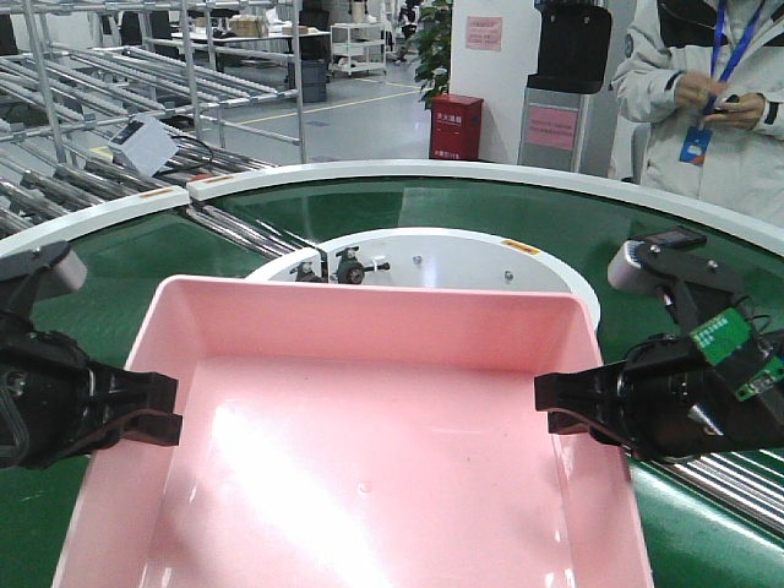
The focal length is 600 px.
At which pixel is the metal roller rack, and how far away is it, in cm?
(191, 92), 234.8 cm
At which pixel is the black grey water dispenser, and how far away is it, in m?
(572, 109), 3.246 m
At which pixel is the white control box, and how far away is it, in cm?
(145, 146), 191.1 cm
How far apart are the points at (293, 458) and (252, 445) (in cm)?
3.5
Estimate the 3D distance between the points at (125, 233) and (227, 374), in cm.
101.9
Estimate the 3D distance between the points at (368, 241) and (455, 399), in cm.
78.3
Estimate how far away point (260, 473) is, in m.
0.462
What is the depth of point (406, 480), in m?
0.464
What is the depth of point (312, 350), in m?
0.517
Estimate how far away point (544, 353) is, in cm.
50.7
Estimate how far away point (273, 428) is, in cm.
48.6
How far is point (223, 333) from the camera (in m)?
0.500
